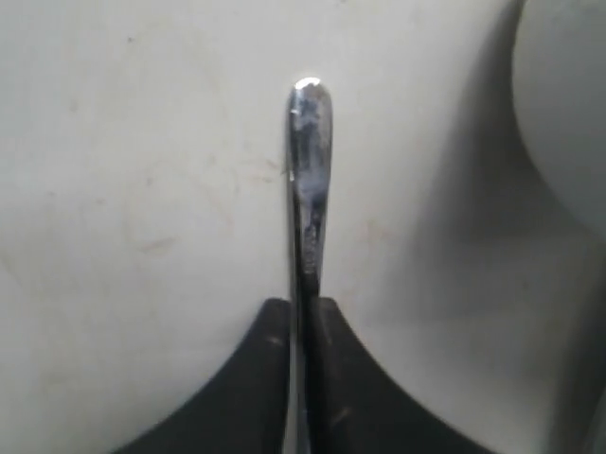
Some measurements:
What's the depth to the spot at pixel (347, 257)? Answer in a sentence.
Looking through the camera, the spot at pixel (347, 257) is about 4.7 inches away.
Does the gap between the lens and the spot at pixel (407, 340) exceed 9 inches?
no
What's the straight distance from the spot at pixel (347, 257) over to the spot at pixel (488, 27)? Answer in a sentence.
The spot at pixel (347, 257) and the spot at pixel (488, 27) sit about 2.5 inches from each other.
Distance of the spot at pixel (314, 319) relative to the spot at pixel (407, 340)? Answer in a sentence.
The direct distance between the spot at pixel (407, 340) and the spot at pixel (314, 319) works out to 1.7 inches.
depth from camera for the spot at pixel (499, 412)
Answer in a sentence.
Along the camera's viewing axis, the spot at pixel (499, 412) is 5.9 inches out.
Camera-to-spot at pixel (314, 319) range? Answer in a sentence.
Along the camera's viewing axis, the spot at pixel (314, 319) is 4.1 inches out.
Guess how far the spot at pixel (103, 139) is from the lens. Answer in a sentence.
From the look of it, the spot at pixel (103, 139) is 3.9 inches from the camera.
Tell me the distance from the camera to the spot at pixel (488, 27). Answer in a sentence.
The spot at pixel (488, 27) appears at a camera distance of 4.2 inches.
